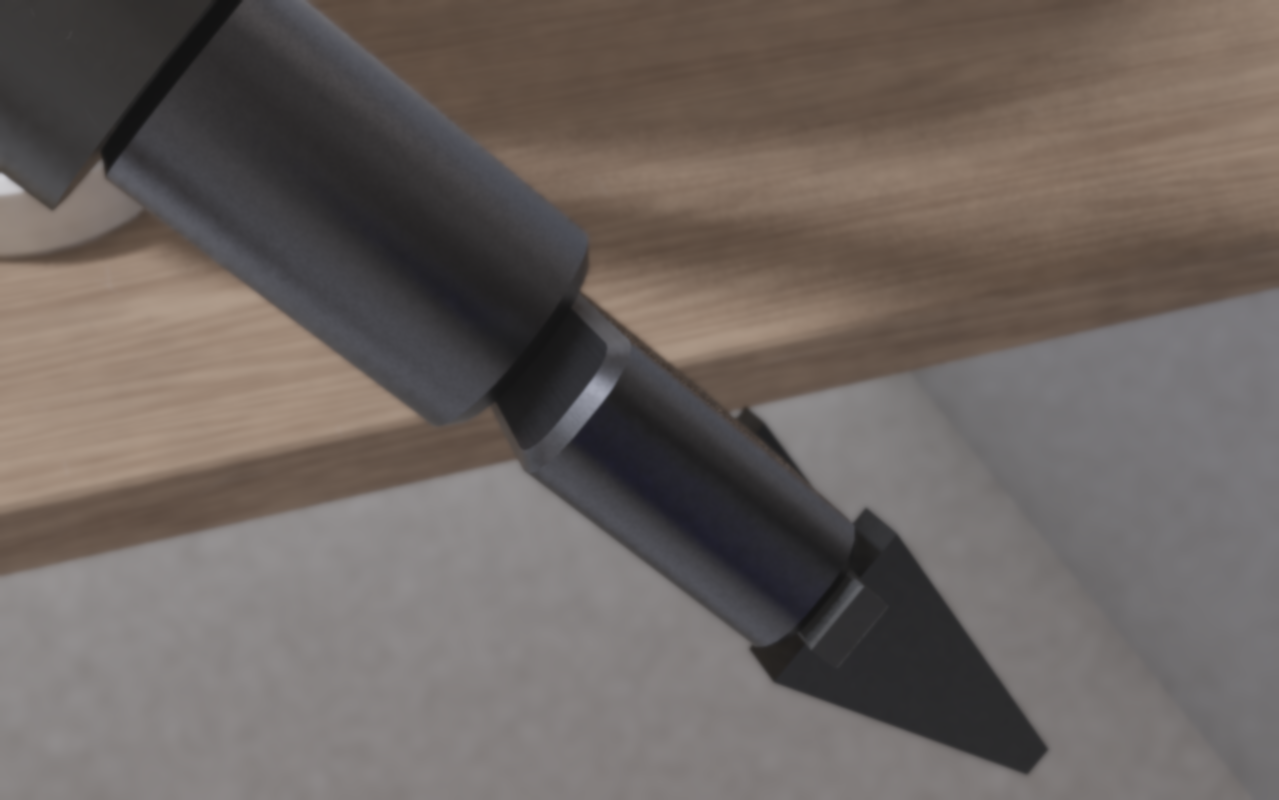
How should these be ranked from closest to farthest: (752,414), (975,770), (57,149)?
(57,149) < (752,414) < (975,770)

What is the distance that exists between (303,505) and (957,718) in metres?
0.351

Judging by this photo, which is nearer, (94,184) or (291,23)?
(291,23)

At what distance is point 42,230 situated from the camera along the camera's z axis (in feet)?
2.157

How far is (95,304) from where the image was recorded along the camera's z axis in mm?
637

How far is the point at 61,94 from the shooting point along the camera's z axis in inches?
9.27

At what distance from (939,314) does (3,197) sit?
36.5 cm

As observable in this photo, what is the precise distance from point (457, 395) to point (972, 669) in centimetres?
9.5

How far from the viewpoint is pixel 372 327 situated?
262mm

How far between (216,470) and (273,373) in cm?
5.2

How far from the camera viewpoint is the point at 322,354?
0.607 meters

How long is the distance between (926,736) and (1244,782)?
4.234 ft

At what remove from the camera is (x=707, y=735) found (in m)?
1.504

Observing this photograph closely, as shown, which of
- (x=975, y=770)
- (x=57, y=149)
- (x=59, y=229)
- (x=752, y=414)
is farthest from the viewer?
(x=975, y=770)

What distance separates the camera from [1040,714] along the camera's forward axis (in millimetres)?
1514

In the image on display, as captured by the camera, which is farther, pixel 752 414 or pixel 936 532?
pixel 936 532

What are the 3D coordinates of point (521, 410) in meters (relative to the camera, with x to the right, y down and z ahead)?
(-0.018, 0.002, 0.254)

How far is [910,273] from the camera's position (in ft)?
2.102

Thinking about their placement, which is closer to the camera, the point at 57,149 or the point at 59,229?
the point at 57,149

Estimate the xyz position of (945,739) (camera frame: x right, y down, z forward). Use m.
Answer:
(0.051, 0.056, 0.273)

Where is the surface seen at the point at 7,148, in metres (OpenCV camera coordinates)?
(-0.093, -0.037, 0.244)

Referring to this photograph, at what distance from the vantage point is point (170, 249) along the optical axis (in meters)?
0.668
